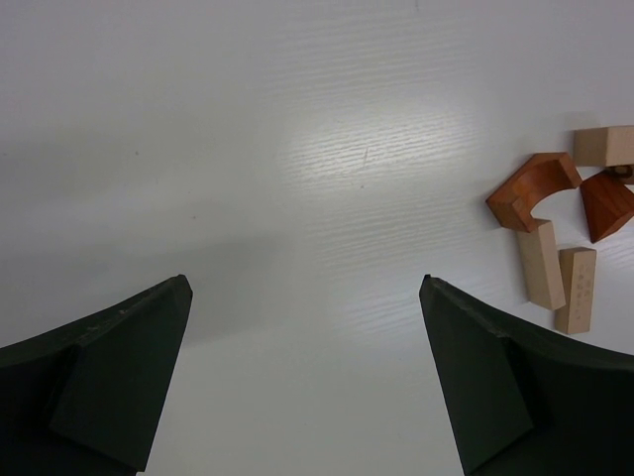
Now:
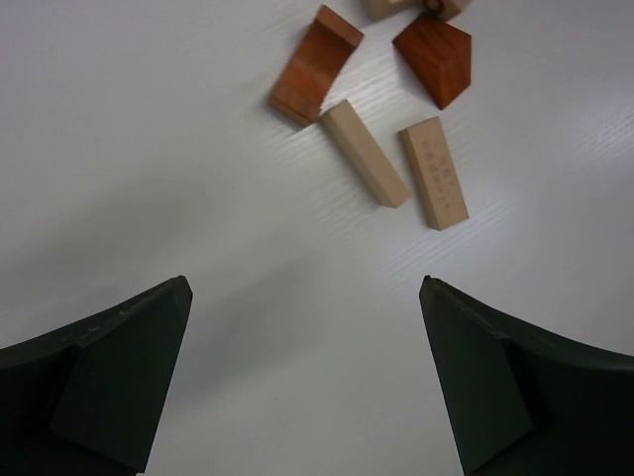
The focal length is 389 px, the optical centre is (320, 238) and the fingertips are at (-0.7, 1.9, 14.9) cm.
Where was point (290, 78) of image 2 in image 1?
[515, 190]
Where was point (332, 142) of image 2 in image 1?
[516, 245]
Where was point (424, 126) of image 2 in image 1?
[585, 254]
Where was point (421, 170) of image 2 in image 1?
[571, 285]
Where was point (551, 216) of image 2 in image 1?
out of view
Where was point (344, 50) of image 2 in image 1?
[560, 185]
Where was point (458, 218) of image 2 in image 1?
[581, 329]
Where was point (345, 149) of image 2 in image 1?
[526, 253]
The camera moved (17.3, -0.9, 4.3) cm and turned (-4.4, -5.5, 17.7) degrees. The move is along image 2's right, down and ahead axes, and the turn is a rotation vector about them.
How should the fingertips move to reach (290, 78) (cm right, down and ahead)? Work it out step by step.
In image 1: (515, 190)
Lens distortion: small
With the camera's turn undone = (515, 190) rotated by (4.4, 5.5, -17.7) degrees = (537, 89)
Disparity in x = 537 - 290 = 247 px
Pixels from centre = 537 - 320 = 217 px
Depth = (focal length · move right - pixels from centre · move ahead) / disparity = (389 · 17.3 - 217 · 4.3) / 247 = (6729.7 - 933.1) / 247 = 5796.6 / 247 = 23.5 cm
Right of the camera = (x - centre x) · depth / focal length = (290 - 320) · 23.5 / 389 = -1.8 cm
Down from the camera = (y - centre y) · depth / focal length = (78 - 238) · 23.5 / 389 = -9.7 cm
From the fingertips = (right, down, depth) - fingertips = (-1.8, -9.7, 23.5) - (-0.7, 1.9, 14.9) = (-1.1, -11.6, 8.6) cm
Between the fingers? no
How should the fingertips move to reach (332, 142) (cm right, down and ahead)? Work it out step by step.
In image 1: (516, 245)
Lens distortion: small
With the camera's turn undone = (516, 245) rotated by (4.4, 5.5, -17.7) degrees = (554, 145)
Disparity in x = 554 - 332 = 222 px
Pixels from centre = 554 - 320 = 234 px
Depth = (focal length · move right - pixels from centre · move ahead) / disparity = (389 · 17.3 - 234 · 4.3) / 222 = (6729.7 - 1006.2) / 222 = 5723.5 / 222 = 25.8 cm
Right of the camera = (x - centre x) · depth / focal length = (332 - 320) · 25.8 / 389 = 0.8 cm
Down from the camera = (y - centre y) · depth / focal length = (142 - 238) · 25.8 / 389 = -6.4 cm
From the fingertips = (right, down, depth) - fingertips = (0.8, -6.4, 25.8) - (-0.7, 1.9, 14.9) = (1.5, -8.3, 10.9) cm
Between the fingers? no
